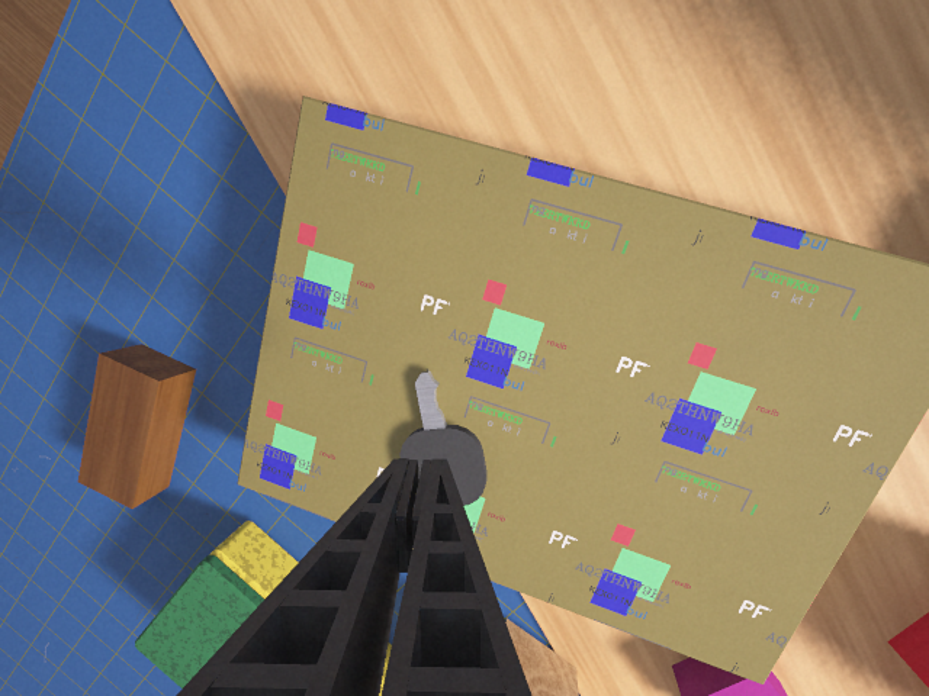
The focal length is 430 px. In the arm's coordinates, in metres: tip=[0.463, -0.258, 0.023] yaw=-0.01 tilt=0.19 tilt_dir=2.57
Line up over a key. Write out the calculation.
Key: pixel (446, 444)
Where the gripper would land: (460, 410)
Gap right in the picture ~ -0.004 m
Gap up in the picture ~ -0.010 m
Picture right, in the arm's axes = (cos(yaw), sin(yaw)) = (cos(-0.01), sin(-0.01)) = (1.000, -0.010)
Picture up, in the arm's axes = (-sin(yaw), cos(yaw)) = (0.010, 1.000)
Move = gap right * picture right + gap up * picture up = -0.004 * (1.000, -0.010) + (-0.010) * (0.010, 1.000) = (-0.004, -0.010) m
New position = tip + move = (0.463, -0.258) + (-0.004, -0.010) = (0.459, -0.268) m
Distance to move = sqrt((-0.004)**2 + (-0.010)**2) = 0.011 m
Lined up before the move (within 0.02 m)? 0.011 < 0.02, so yes
